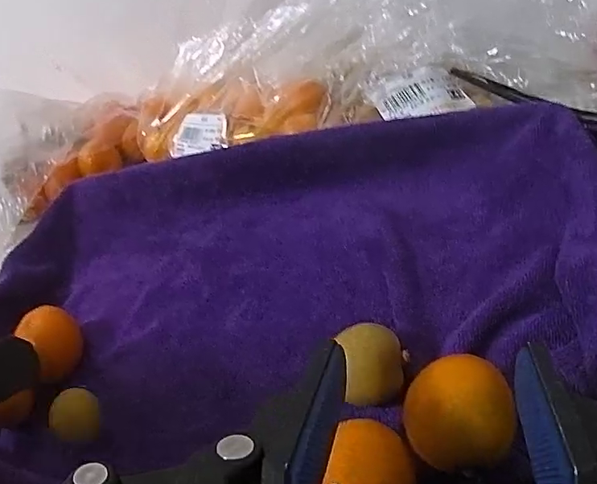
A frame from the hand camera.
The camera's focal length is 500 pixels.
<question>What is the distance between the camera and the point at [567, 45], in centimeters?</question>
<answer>Close to 24.9 centimeters.</answer>
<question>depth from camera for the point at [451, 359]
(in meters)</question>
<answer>It's about 0.132 meters away.</answer>
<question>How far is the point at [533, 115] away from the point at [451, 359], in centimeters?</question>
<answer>Looks like 14.7 centimeters.</answer>
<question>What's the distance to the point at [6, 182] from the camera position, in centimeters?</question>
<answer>It's roughly 36.2 centimeters from the lens.</answer>
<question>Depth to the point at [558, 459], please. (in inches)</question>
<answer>2.7 inches.</answer>
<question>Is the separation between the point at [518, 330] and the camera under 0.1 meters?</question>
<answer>no</answer>
